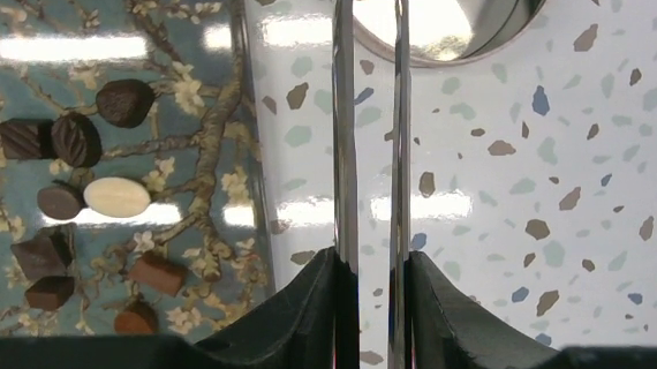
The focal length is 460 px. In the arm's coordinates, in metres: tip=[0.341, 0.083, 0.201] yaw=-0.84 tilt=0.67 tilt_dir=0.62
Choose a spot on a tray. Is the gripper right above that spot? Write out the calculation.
Tray: pixel (106, 2)
Where the gripper would land: (354, 178)
Offset right in the picture ≈ -0.153 m
Offset up in the picture ≈ 0.113 m
Picture right, in the arm's axes = (cos(yaw), sin(yaw)) = (cos(-0.84), sin(-0.84)) = (0.667, -0.745)
Picture up, in the arm's axes = (-sin(yaw), cos(yaw)) = (0.745, 0.667)
Move = offset right × picture right + offset up × picture up = -0.153 × (0.667, -0.745) + 0.113 × (0.745, 0.667) = (-0.018, 0.189) m
Goal = tip + move = (0.341, 0.083) + (-0.018, 0.189) = (0.323, 0.272) m
Distance to move = √((-0.018)² + 0.189²) = 0.190 m
Lined up (within 0.02 m)? 0.190 ≥ 0.02, so no
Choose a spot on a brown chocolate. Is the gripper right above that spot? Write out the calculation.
Brown chocolate: pixel (123, 102)
Where the gripper would land: (354, 178)
Offset right in the picture ≈ -0.144 m
Offset up in the picture ≈ 0.052 m
Picture right, in the arm's axes = (cos(yaw), sin(yaw)) = (cos(-0.84), sin(-0.84)) = (0.667, -0.745)
Picture up, in the arm's axes = (-sin(yaw), cos(yaw)) = (0.745, 0.667)
Move = offset right × picture right + offset up × picture up = -0.144 × (0.667, -0.745) + 0.052 × (0.745, 0.667) = (-0.057, 0.142) m
Goal = tip + move = (0.341, 0.083) + (-0.057, 0.142) = (0.284, 0.225) m
Distance to move = √((-0.057)² + 0.142²) = 0.153 m
Lined up (within 0.02 m)? 0.153 ≥ 0.02, so no
